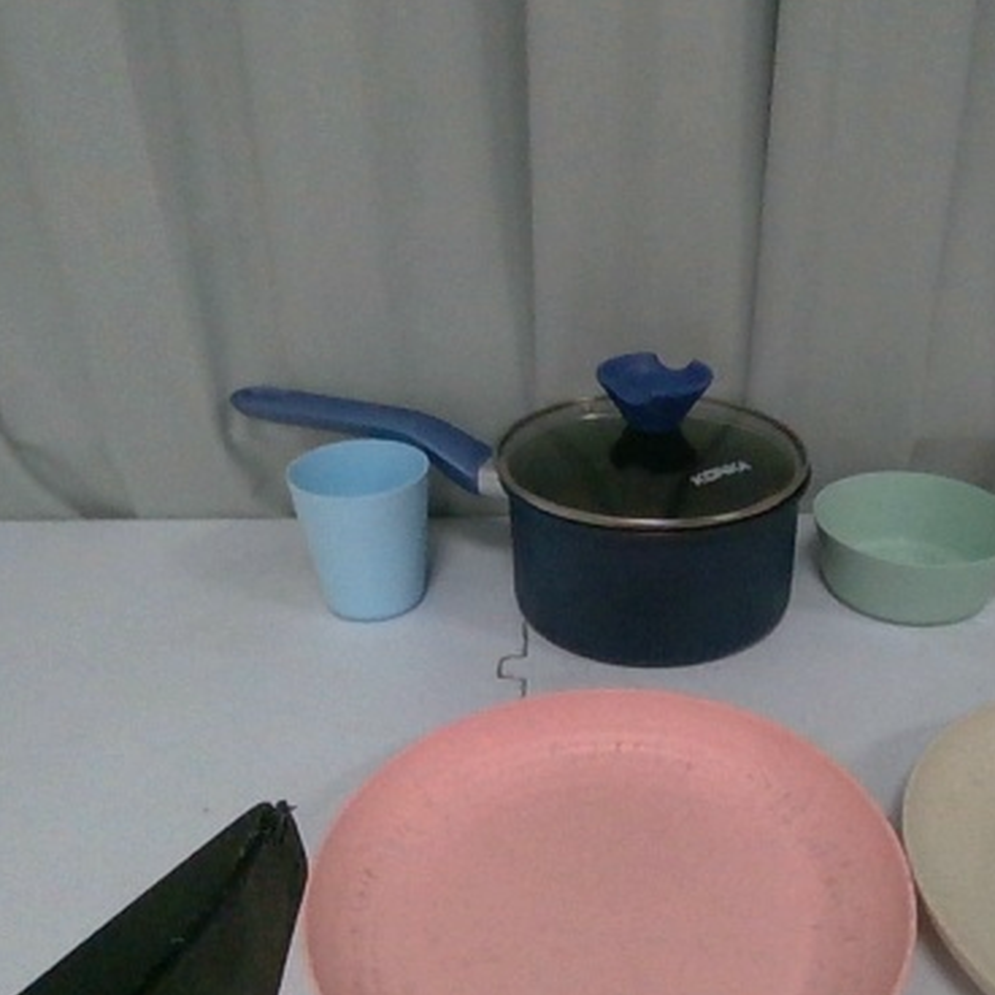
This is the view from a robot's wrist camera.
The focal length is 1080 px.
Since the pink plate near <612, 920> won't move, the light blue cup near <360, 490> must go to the right in the image to meet it.
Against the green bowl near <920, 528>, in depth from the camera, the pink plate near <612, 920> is closer.
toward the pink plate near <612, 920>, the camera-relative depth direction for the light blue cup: closer
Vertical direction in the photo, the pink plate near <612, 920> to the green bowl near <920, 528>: up.
